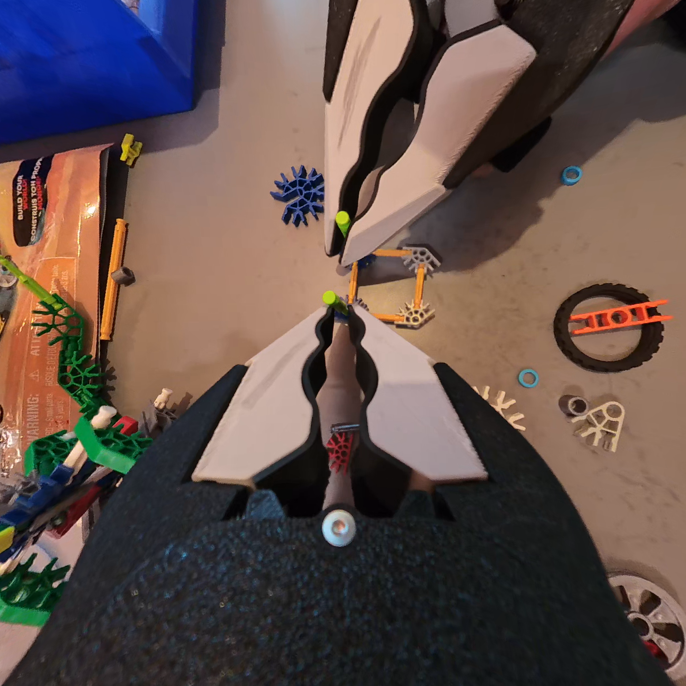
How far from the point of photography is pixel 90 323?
200mm

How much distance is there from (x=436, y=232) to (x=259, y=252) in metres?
0.112

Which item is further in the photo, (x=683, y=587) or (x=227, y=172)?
(x=227, y=172)

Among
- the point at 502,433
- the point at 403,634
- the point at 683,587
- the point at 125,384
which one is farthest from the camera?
the point at 125,384

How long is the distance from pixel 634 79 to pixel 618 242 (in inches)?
3.65

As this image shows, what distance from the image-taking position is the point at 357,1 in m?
0.101

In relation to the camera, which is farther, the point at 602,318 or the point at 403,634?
the point at 602,318

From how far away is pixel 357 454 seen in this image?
16.8 centimetres

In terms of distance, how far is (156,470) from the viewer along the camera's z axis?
0.065 m

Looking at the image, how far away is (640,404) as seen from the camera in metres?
0.145

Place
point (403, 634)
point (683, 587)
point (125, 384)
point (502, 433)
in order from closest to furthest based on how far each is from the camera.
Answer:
point (403, 634), point (502, 433), point (683, 587), point (125, 384)

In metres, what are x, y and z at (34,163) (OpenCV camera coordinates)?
(-0.224, -0.131, 0.215)

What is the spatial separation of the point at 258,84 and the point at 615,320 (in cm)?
26.6

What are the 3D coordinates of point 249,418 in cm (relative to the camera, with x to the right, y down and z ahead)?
(-2.4, 2.0, 7.7)

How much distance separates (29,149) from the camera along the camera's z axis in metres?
0.240

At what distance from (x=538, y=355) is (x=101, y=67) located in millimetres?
303

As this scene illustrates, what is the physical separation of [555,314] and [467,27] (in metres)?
0.129

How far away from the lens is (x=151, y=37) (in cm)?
15.8

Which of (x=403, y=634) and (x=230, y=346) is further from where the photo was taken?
(x=230, y=346)

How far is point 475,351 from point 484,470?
0.109 metres

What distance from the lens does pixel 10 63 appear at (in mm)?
173

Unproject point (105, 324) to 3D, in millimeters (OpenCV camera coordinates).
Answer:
(-162, -13, 203)

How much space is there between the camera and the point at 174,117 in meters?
0.215
